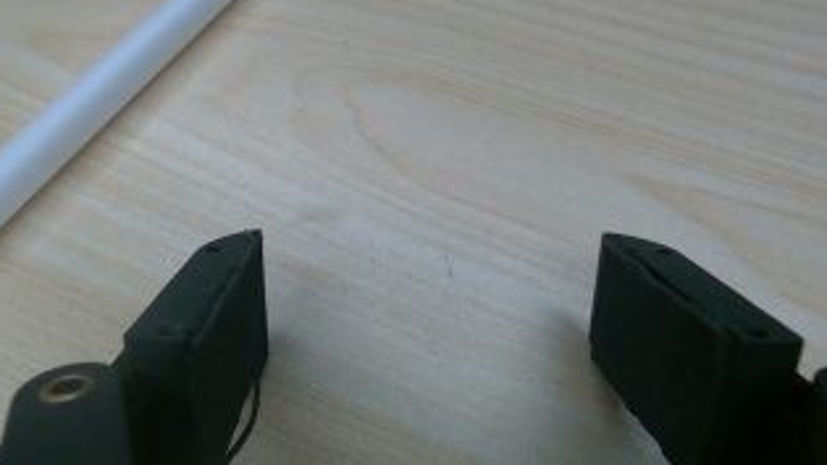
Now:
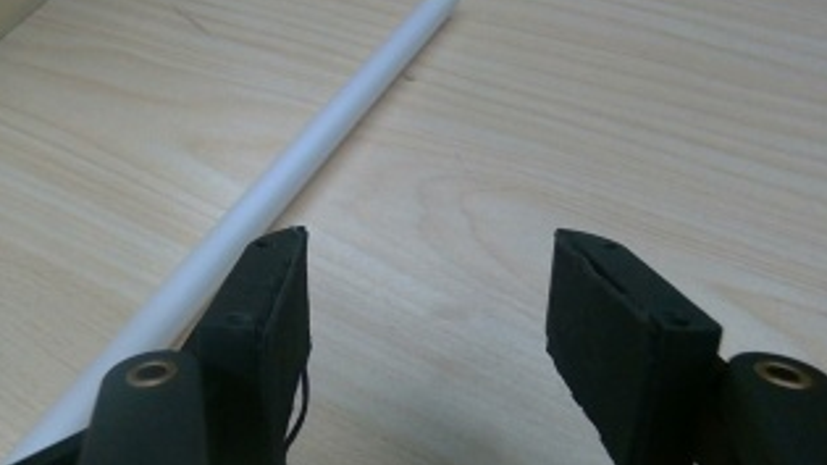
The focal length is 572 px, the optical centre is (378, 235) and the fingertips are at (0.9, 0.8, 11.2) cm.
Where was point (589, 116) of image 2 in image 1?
out of view
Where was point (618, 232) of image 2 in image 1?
[525, 122]
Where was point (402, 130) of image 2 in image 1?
[282, 16]
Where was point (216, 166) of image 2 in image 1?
[60, 61]
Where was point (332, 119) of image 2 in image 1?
[184, 4]
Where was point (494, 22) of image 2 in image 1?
out of view
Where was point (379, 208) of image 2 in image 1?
[247, 102]
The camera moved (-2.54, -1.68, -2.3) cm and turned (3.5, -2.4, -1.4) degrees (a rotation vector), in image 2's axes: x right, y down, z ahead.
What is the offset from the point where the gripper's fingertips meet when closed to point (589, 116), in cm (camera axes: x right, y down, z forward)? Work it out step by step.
Same point in image 1: out of view, so can't triangulate
Estimated depth ≈ 18.2 cm
Right of the camera = (x − centre x) × depth ÷ focal length = (589 − 378) × 18.2 ÷ 572 = 6.7 cm
Down from the camera = (y − centre y) × depth ÷ focal length = (116 − 235) × 18.2 ÷ 572 = -3.8 cm
From the fingertips = (right, down, depth) − fingertips = (6.7, -3.8, 18.2) − (0.9, 0.8, 11.2) = (5.8, -4.6, 7.0) cm
Is that point where the fingertips would close? no
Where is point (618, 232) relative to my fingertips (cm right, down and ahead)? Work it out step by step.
Same point in image 1: (525, 122)
Lens distortion: small
Corrected for the turn = (525, 122) rotated by (-3.5, 2.4, 1.4) degrees = (552, 161)
Parallax in y = 161 − 232 = -71 px
Pixels from centre = 161 − 235 = -74 px
Depth = (focal length × move down − pixels from centre × move ahead) ÷ parallax = (572 × (-1.68) − (-74) × (-2.3)) ÷ (-71) = (-960.96 − 170.2) ÷ (-71) = -1131.16 ÷ (-71) = 15.9 cm
Right of the camera = (x − centre x) × depth ÷ focal length = (618 − 378) × 15.9 ÷ 572 = 6.7 cm
Down from the camera = (y − centre y) × depth ÷ focal length = (232 − 235) × 15.9 ÷ 572 = -0.1 cm
From the fingertips = (right, down, depth) − fingertips = (6.7, -0.1, 15.9) − (0.9, 0.8, 11.2) = (5.8, -0.9, 4.7) cm
Is that point where the fingertips would close? no
